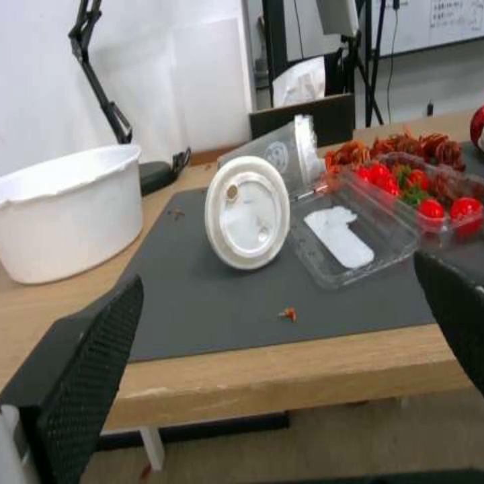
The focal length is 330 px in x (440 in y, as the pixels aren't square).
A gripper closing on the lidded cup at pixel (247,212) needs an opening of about 8.9 cm.
